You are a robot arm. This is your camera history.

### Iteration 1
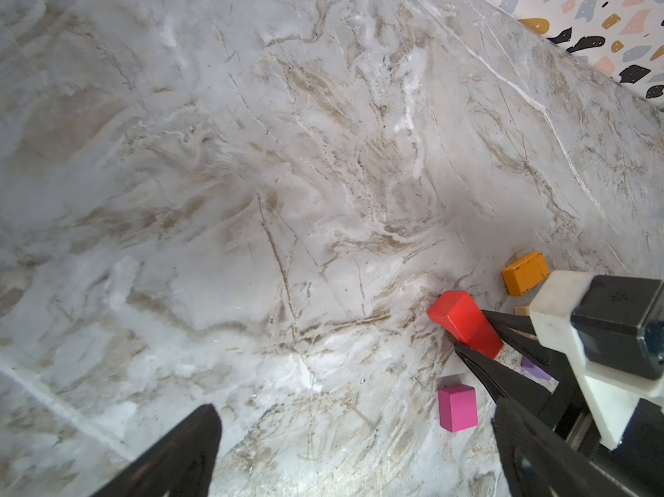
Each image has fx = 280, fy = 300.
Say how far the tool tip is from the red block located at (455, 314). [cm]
16.3 cm

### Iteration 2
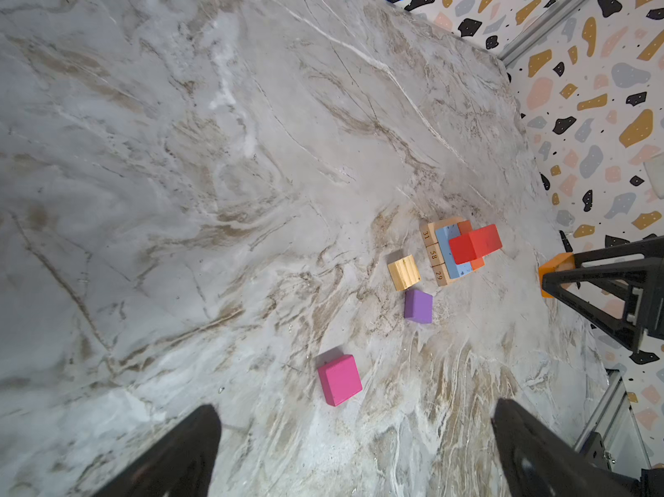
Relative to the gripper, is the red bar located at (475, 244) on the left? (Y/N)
N

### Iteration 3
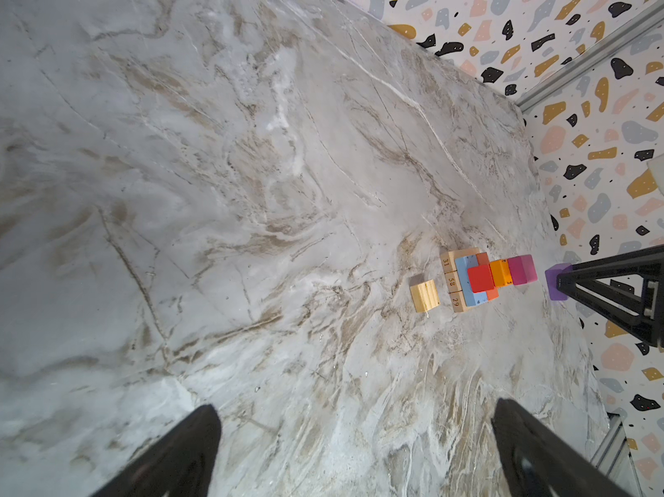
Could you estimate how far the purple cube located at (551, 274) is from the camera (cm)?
28.0 cm
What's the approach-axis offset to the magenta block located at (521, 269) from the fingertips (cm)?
21.7 cm
